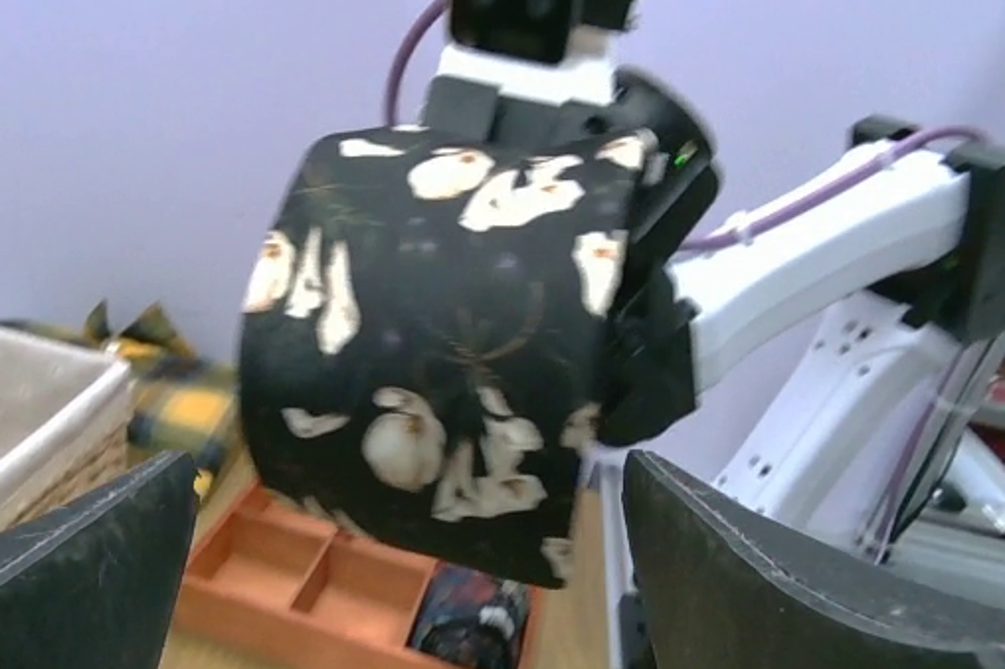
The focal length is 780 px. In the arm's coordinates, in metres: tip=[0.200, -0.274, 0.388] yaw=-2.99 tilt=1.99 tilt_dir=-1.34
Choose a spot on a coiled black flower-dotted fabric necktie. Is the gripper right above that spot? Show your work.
Coiled black flower-dotted fabric necktie: at (434, 284)
Where the gripper would land: (403, 469)
Offset right in the image: about -0.001 m
Offset up in the image: about 0.001 m
Image right, in the arm's axes = (cos(yaw), sin(yaw)) = (cos(-2.99), sin(-2.99)) = (-0.989, -0.151)
Image up, in the arm's axes = (-sin(yaw), cos(yaw)) = (0.151, -0.989)
Move = offset right * image right + offset up * image up = -0.001 * (-0.989, -0.151) + 0.001 * (0.151, -0.989) = (0.001, -0.001) m
Goal = tip + move = (0.200, -0.274) + (0.001, -0.001) = (0.201, -0.275) m
Distance to move = sqrt(0.001^2 + (-0.001)^2) = 0.001 m
Lined up (within 0.02 m)? 0.001 < 0.02, so yes
